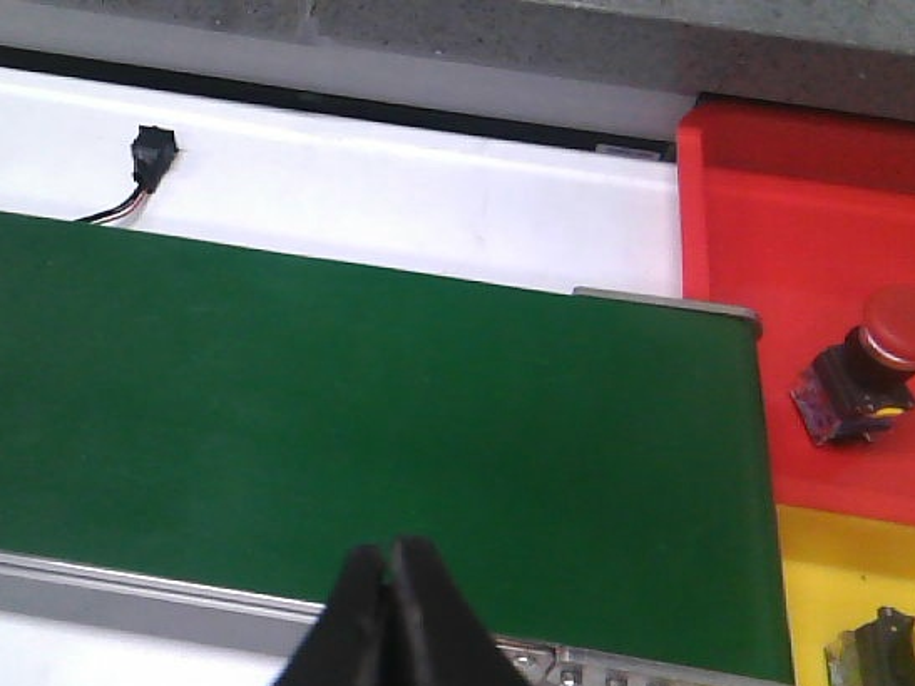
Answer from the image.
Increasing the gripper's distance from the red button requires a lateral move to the left.
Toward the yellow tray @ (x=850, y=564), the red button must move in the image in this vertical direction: down.
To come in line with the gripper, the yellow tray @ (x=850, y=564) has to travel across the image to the left.
